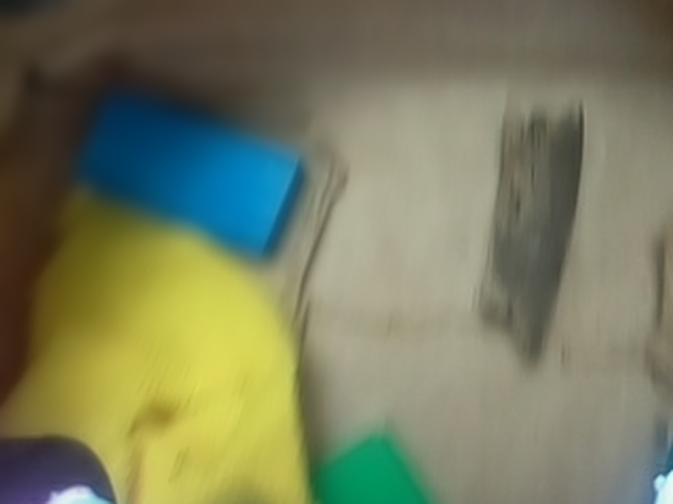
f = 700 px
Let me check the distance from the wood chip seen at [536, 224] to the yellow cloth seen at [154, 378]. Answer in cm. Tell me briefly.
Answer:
roughly 11.2 cm
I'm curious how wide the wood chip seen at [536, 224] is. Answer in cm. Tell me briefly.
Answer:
Approximately 2.2 cm.
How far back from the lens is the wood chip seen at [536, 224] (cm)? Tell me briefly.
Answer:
Somewhere near 19.2 cm.
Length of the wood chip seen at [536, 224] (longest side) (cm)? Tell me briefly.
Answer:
6.7 cm.
